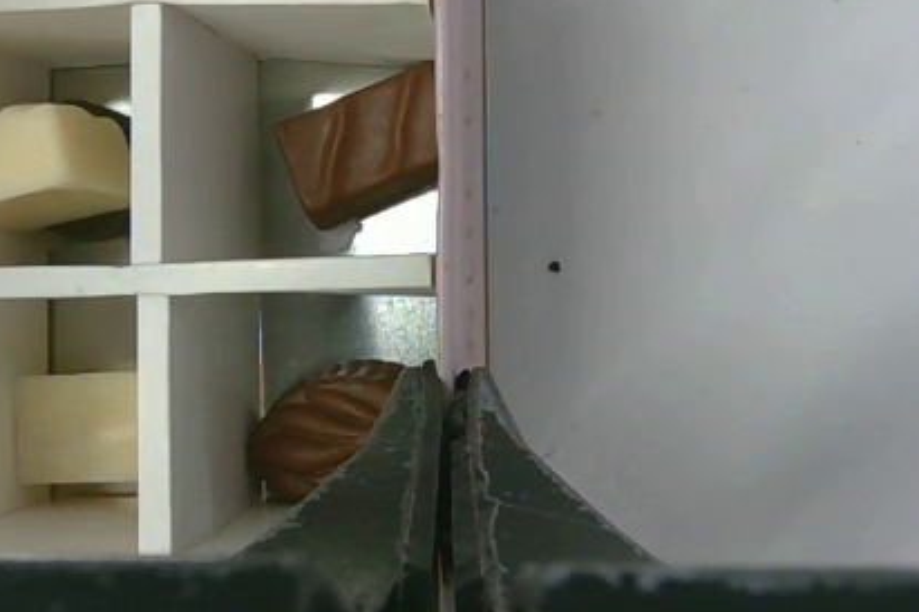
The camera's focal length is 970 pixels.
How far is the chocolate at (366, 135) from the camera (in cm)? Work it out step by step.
Physical size: about 2.0 cm
Edges: (350, 95), (395, 205)
Size in the image = sqrt((395 - 350)^2 + (205 - 95)^2) = 119 px
Depth = focal length * physical size / size in the image = 970 * 2.0 / 119 = 16.3 cm
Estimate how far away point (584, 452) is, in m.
0.213
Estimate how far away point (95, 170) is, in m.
0.163
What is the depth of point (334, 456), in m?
0.172
